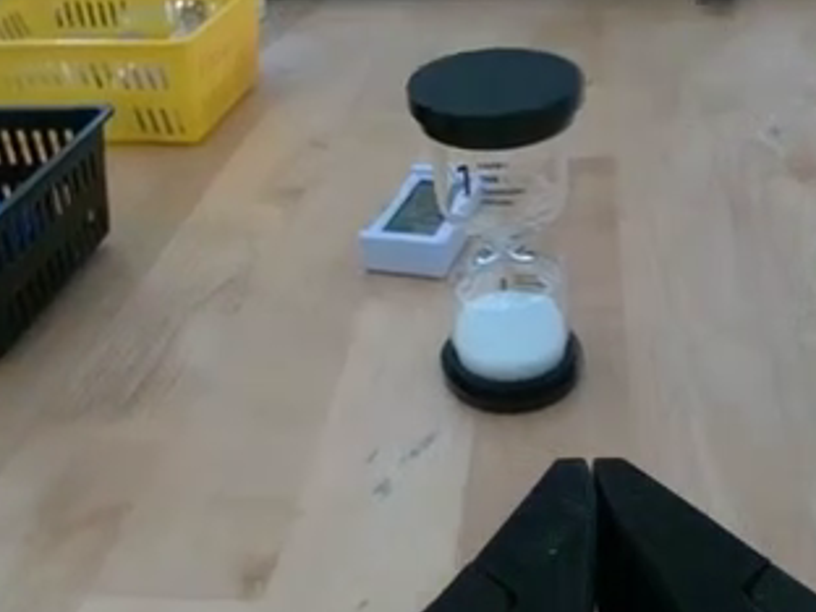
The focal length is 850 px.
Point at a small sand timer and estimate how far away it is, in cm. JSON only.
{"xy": [495, 95], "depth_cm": 21.4}
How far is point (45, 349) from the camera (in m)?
0.301
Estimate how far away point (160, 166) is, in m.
0.416
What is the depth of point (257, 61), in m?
0.492
